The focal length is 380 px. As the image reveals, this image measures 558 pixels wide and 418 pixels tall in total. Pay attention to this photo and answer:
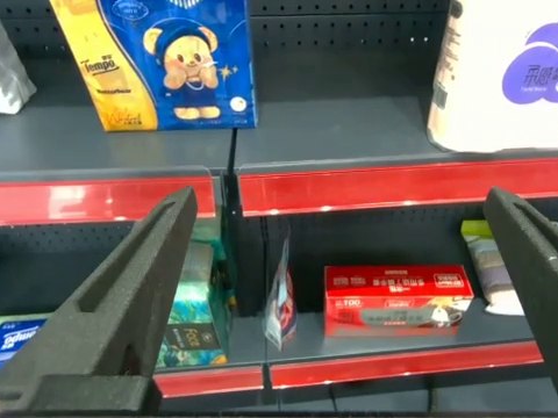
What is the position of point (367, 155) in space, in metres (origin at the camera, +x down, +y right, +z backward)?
(-0.054, 0.090, -0.373)

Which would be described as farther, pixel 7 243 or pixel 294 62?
pixel 7 243

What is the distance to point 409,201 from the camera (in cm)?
37.5

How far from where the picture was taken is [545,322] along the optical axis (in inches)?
3.56

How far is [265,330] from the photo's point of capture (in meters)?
0.659

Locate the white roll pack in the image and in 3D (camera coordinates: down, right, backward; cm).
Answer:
[536,70], at (-12.2, 22.6, -31.5)

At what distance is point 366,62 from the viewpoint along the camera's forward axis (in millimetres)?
541

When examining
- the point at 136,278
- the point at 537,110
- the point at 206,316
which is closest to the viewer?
the point at 136,278

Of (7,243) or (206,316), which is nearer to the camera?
(206,316)

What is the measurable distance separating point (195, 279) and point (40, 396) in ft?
1.559

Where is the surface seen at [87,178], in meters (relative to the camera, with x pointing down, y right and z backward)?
(-0.028, -0.173, -0.368)

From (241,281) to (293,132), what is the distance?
40.5 cm

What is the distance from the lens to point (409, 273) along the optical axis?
61.1 centimetres

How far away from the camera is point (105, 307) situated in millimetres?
88

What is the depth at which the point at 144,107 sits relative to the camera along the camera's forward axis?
0.405 meters

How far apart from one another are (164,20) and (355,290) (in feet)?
1.459

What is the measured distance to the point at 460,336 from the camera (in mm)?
651

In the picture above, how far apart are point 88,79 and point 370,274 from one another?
46.5 centimetres
